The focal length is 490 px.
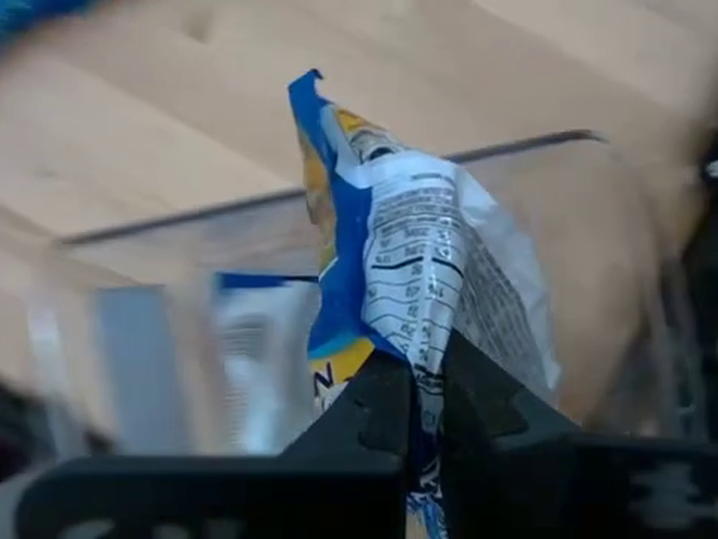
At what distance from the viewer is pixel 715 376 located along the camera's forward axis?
275 millimetres

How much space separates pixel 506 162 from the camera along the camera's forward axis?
28.4 centimetres

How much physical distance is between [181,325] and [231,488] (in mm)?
285

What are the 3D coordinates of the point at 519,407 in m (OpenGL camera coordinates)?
(0.022, -0.019, -0.067)

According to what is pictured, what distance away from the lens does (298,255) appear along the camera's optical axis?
0.292 metres

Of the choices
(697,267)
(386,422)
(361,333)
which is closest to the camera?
(386,422)

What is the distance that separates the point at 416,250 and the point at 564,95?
0.780ft

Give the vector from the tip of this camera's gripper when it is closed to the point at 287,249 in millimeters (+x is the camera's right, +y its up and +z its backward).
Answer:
(-55, 31, -184)

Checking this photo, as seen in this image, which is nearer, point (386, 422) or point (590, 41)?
point (386, 422)

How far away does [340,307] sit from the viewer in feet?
0.329

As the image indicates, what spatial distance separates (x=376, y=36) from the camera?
11.17 inches

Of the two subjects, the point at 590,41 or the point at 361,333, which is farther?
the point at 590,41

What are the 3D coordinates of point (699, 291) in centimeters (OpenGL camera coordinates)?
(19.3, -1.2, -27.0)

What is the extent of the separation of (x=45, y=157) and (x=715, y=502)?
0.353 meters

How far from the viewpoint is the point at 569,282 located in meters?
0.286

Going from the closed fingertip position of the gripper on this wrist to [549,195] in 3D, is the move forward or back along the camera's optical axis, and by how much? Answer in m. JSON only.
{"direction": "forward", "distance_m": 0.176}

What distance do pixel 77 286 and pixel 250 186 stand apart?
12.6cm

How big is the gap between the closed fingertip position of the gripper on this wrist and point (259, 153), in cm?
21.4

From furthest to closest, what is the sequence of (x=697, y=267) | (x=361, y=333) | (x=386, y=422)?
1. (x=697, y=267)
2. (x=361, y=333)
3. (x=386, y=422)

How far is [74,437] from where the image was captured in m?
0.307

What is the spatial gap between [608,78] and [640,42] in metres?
0.028

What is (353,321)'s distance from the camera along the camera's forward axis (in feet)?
0.319

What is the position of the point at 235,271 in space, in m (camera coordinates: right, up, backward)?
(-0.075, -0.001, -0.296)

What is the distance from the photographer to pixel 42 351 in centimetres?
30.7

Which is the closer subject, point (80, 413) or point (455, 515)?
point (455, 515)

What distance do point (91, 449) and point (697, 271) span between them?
38.0 centimetres

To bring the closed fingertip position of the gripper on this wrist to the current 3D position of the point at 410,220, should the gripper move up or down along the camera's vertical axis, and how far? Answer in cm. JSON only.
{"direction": "up", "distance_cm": 2.9}
